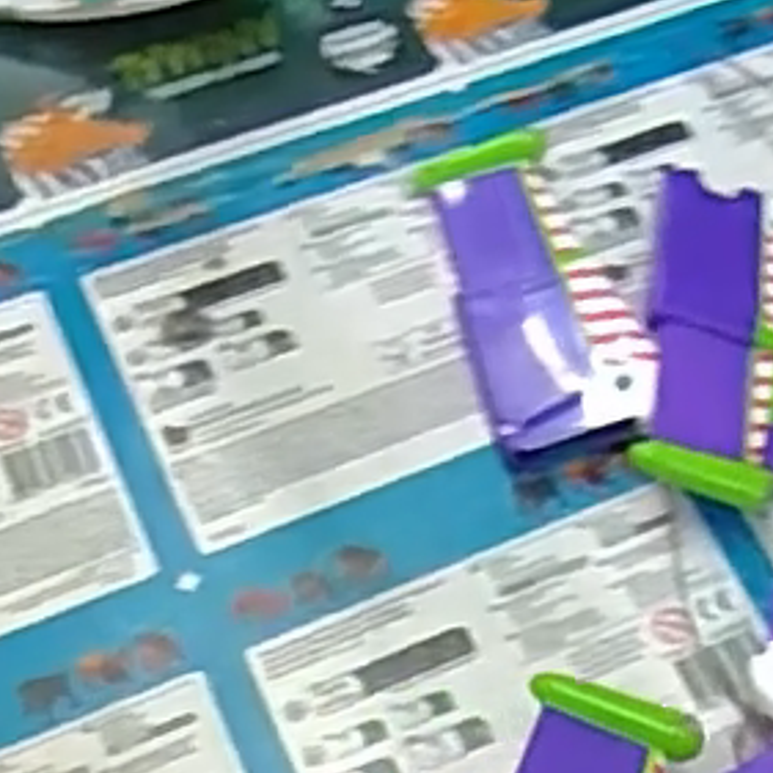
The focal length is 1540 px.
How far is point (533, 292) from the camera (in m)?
0.472
